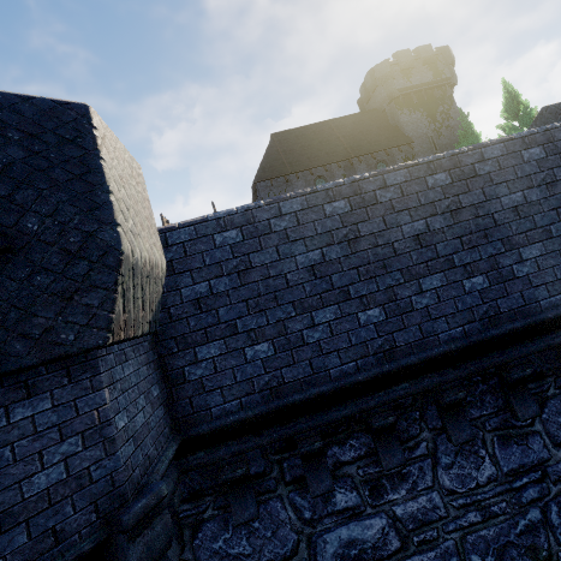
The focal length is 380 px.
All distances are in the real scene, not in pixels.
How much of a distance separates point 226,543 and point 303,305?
3.17 meters

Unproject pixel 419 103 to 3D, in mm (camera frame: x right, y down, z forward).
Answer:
(13424, -17078, 35237)

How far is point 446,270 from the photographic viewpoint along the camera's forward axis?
515 centimetres

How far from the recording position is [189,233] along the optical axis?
4952 millimetres

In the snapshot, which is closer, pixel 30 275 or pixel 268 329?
pixel 30 275

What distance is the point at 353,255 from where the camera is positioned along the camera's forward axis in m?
5.08

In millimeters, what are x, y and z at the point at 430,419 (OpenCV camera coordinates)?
(2082, 1892, 5528)

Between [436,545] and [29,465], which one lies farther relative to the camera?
[436,545]

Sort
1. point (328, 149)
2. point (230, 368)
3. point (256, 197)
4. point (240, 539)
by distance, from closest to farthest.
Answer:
1. point (230, 368)
2. point (240, 539)
3. point (328, 149)
4. point (256, 197)

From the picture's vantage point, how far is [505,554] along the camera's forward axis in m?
5.50

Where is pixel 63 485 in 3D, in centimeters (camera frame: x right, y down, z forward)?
(-150, 139, 283)

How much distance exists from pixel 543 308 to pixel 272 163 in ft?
104

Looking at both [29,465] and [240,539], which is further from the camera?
[240,539]

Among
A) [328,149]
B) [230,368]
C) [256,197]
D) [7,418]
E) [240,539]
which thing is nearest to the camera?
[7,418]

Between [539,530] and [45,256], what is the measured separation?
686 cm

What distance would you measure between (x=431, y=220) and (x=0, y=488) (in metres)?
5.09

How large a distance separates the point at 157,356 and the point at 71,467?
2002mm

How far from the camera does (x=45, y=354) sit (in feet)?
8.75

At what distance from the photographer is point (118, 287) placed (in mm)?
2751

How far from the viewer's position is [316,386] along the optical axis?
4932mm

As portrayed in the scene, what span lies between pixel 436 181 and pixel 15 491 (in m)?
5.39

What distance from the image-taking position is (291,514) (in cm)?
534

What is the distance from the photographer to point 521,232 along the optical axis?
17.2 feet
